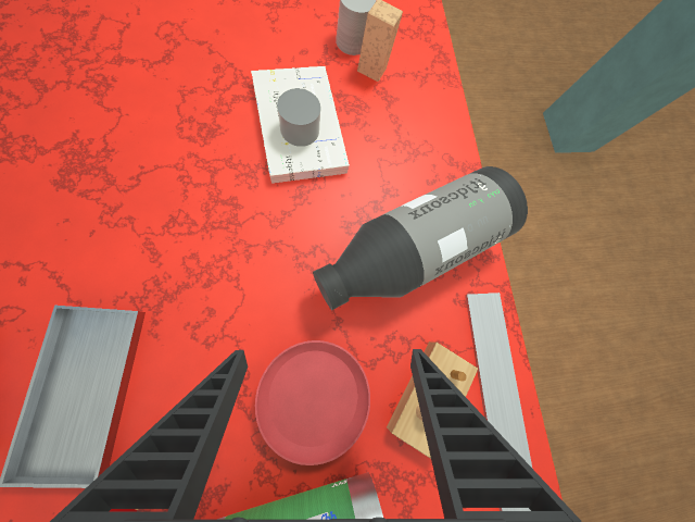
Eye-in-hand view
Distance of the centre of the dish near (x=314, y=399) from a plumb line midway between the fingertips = 33 millimeters
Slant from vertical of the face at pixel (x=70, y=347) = 90 deg
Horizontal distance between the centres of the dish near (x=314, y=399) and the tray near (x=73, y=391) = 154 millimeters
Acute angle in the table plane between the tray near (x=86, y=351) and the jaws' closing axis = 86 deg
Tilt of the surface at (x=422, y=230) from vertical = 86 deg
